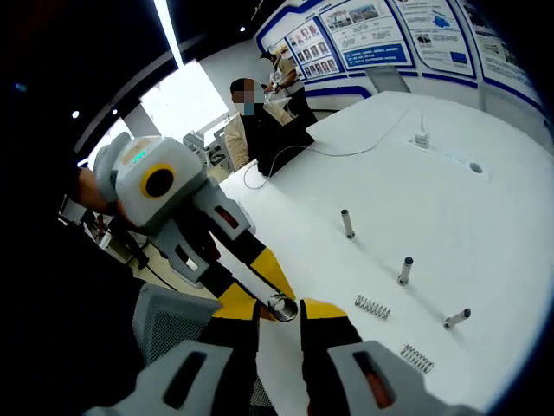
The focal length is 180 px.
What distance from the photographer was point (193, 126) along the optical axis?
3.607 meters

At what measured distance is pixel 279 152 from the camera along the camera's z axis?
0.567m

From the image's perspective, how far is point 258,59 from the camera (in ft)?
10.947

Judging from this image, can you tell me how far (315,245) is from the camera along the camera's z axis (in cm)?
31.4

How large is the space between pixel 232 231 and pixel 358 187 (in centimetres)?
31.0

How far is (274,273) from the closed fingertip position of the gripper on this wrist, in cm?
2.1

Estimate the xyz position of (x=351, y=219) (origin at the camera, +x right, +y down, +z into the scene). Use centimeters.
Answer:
(13.0, 0.9, 31.6)

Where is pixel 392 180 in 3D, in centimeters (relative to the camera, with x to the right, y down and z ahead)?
(23.7, -7.3, 32.9)

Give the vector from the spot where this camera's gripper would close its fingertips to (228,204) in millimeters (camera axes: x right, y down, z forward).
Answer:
(-49, -71, 25)

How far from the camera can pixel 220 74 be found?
3.231 metres

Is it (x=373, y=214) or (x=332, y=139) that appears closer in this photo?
(x=373, y=214)

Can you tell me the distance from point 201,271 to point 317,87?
376.2cm

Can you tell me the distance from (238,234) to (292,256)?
195mm

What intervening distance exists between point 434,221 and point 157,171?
0.364m

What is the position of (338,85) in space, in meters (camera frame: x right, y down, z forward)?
(0.968, -2.154, 2.358)

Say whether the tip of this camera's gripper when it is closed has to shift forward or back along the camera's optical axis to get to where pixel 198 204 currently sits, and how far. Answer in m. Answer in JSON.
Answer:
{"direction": "forward", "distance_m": 0.022}

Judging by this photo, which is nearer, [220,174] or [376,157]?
[376,157]

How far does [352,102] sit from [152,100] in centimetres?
427.0

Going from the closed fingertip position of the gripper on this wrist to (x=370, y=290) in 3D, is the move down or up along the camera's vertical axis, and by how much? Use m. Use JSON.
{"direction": "down", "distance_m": 0.043}

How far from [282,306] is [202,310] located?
20.7 centimetres

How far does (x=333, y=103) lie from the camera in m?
2.819

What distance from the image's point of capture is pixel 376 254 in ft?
0.814

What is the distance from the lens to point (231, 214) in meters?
0.148

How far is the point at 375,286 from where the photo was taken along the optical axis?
216 millimetres

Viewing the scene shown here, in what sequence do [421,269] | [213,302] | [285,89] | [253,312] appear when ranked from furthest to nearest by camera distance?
[285,89] > [213,302] > [421,269] > [253,312]

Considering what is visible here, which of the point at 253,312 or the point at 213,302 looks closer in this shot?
the point at 253,312

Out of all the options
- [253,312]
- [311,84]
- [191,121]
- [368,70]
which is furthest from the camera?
[191,121]
